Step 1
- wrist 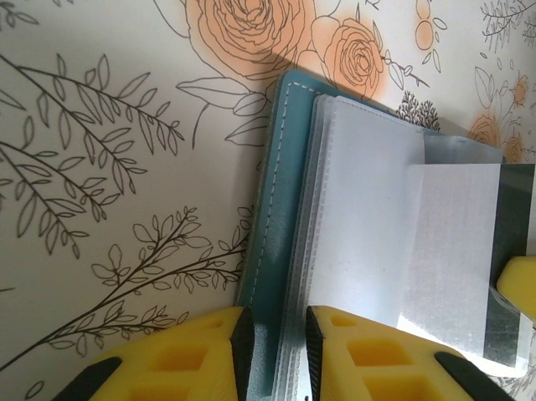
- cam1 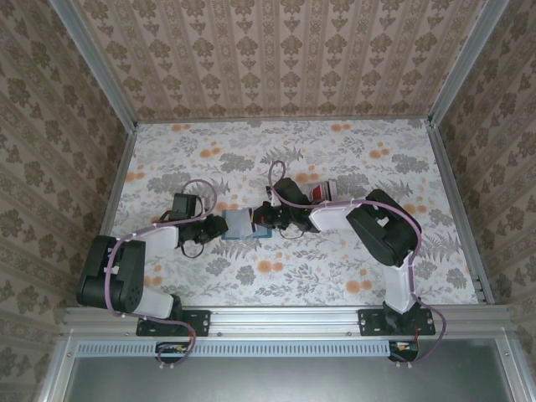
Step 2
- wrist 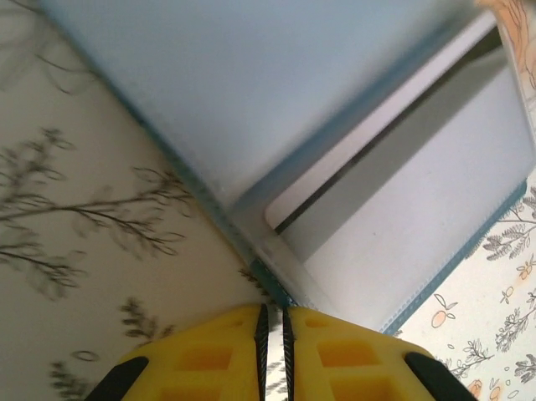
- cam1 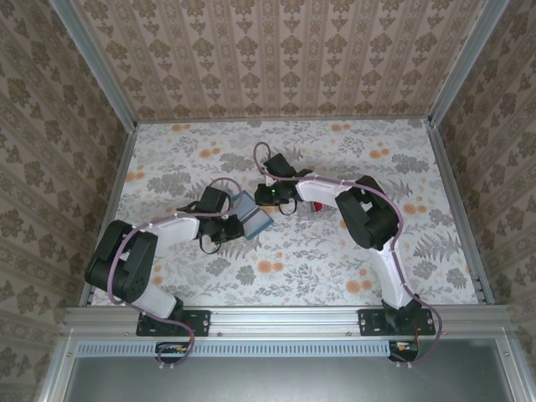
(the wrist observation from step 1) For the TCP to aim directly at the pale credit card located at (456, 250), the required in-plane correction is 0.066 m right and 0.003 m up.
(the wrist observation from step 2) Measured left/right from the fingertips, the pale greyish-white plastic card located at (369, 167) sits 0.025 m right.
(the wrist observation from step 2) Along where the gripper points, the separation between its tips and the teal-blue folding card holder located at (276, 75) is 0.015 m.
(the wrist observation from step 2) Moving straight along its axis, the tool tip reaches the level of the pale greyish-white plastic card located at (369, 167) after 0.015 m.
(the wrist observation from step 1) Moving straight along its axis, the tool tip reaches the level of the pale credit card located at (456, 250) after 0.030 m.
